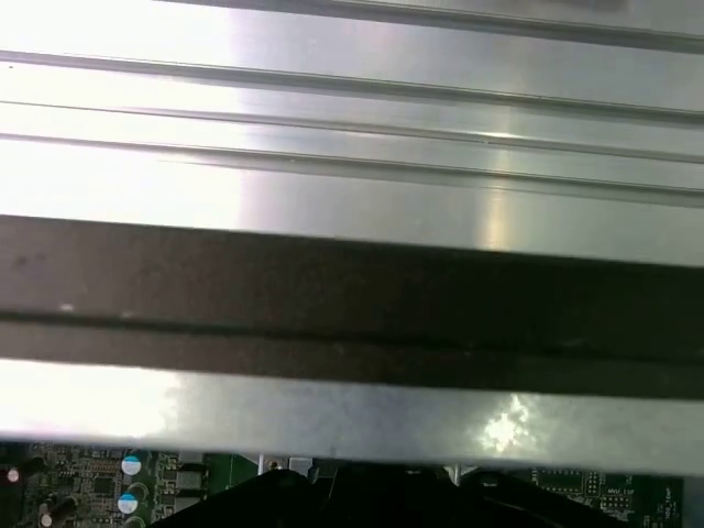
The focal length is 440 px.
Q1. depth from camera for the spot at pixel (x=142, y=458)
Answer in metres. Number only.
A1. 0.177

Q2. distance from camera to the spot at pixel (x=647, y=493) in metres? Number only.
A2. 0.190

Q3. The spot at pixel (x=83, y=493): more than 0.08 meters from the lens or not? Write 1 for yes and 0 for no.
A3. 1

